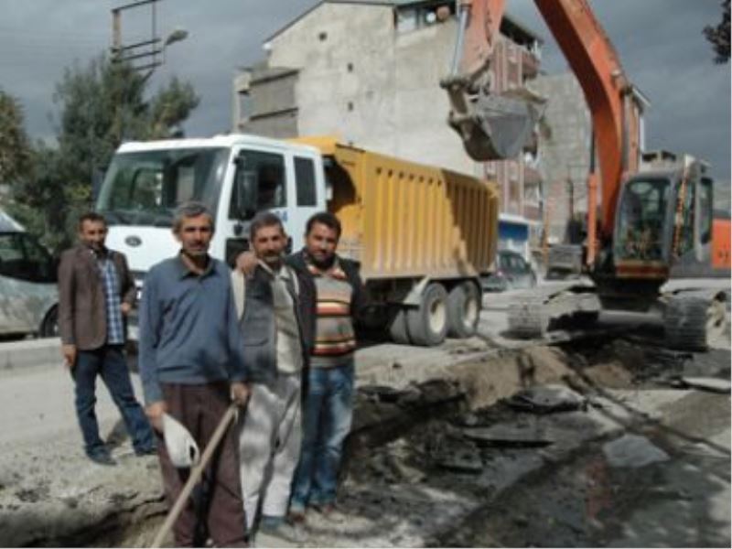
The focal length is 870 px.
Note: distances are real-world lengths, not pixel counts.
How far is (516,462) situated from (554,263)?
24.1 ft

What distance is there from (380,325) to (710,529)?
893 centimetres

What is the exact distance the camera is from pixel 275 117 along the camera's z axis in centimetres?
4516

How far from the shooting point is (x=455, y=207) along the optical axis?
1348cm

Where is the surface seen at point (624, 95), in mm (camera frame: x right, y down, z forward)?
(3758, -2601, 12641)

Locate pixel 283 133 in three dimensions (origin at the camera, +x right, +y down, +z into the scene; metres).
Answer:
(-4.27, -7.30, 44.88)

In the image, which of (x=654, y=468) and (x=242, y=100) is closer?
(x=654, y=468)

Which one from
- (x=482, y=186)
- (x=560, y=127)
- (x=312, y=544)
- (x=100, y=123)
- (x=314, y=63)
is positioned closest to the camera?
(x=312, y=544)

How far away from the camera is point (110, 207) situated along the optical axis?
10289 mm

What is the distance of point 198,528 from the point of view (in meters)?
4.46

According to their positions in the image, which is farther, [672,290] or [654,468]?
[672,290]

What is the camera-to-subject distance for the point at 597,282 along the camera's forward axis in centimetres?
1358

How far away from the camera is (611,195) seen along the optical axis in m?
13.1

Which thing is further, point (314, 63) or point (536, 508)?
point (314, 63)

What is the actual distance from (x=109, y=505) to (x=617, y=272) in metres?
9.60

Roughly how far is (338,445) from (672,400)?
5.61m

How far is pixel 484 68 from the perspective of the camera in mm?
10055

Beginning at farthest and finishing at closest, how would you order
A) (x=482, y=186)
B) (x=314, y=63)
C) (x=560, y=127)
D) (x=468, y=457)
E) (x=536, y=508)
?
1. (x=560, y=127)
2. (x=314, y=63)
3. (x=482, y=186)
4. (x=468, y=457)
5. (x=536, y=508)

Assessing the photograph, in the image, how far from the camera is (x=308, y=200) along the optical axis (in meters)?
10.6

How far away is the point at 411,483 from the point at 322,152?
5806mm

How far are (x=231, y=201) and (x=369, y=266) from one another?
7.93 feet

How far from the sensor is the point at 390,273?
1184 centimetres

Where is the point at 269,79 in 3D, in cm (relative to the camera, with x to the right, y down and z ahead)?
(-502, -1017, 4525)
